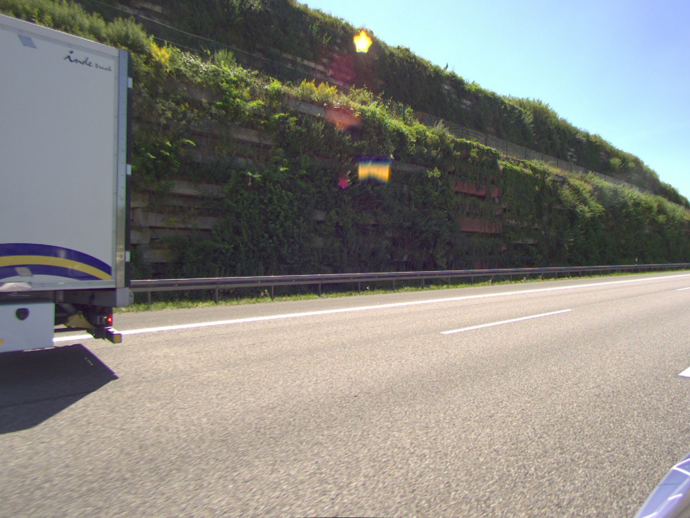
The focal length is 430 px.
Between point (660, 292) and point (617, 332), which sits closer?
point (617, 332)

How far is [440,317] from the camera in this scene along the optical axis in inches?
389

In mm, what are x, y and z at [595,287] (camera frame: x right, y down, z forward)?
(11278, 1219, 19325)

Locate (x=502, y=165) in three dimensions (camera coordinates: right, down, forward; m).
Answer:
(11.30, -6.38, 30.57)

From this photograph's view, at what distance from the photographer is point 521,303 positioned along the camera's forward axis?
12993 mm

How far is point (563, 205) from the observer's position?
123ft

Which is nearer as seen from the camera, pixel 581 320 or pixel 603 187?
pixel 581 320

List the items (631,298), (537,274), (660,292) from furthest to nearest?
(537,274), (660,292), (631,298)

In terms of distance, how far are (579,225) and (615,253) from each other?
776 cm

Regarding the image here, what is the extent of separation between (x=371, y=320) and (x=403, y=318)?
2.92 ft

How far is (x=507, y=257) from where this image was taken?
96.6ft

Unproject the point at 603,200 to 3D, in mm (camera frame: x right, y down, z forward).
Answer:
(25840, -5647, 42785)

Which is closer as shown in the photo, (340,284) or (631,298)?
(631,298)

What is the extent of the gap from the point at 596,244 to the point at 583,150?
849 inches

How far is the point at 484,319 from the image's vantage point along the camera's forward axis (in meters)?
9.86

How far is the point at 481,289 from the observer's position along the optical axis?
1781 centimetres

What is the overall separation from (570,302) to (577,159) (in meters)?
48.0

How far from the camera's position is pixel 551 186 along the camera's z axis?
1399 inches

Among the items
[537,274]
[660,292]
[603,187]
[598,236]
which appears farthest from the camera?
[603,187]

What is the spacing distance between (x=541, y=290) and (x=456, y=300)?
5.69m

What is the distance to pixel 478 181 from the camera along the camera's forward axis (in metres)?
28.7

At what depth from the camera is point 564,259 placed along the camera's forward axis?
34845mm

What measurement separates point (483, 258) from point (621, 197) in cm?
2720
